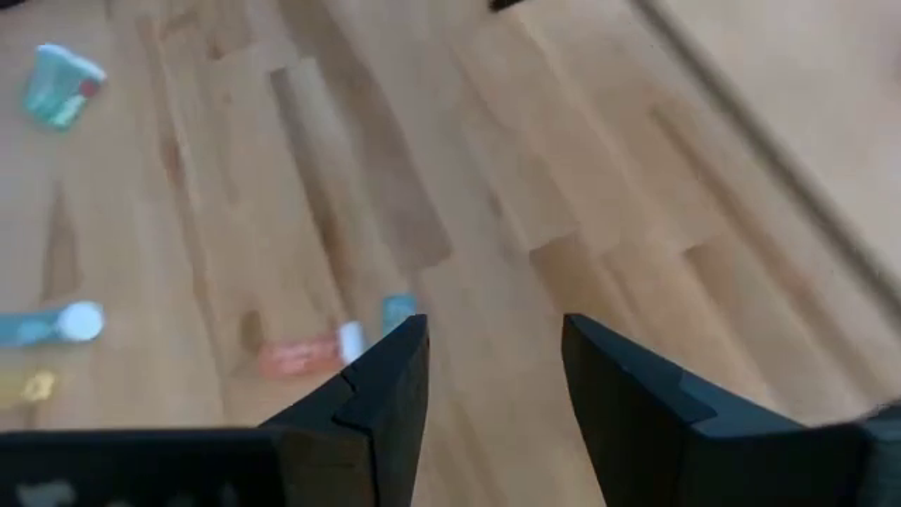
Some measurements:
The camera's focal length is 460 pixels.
What lateral offset separates the white cap seen at (79, 321) from the gripper's fingertips? Left 277 mm.
Estimate how much forward motion is left before the fingertips come level with the white cap seen at (79, 321). Approximately 182 mm.
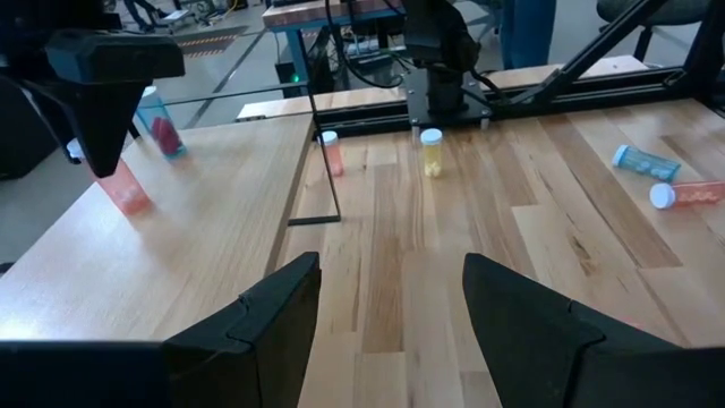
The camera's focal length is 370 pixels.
What lateral offset separates the small yellow bottle seen at (432, 136) from the gripper's fingertips? Right 73 mm.
Estimate how much forward motion is left before the fingertips come level with the small yellow bottle seen at (432, 136). Approximately 369 mm.
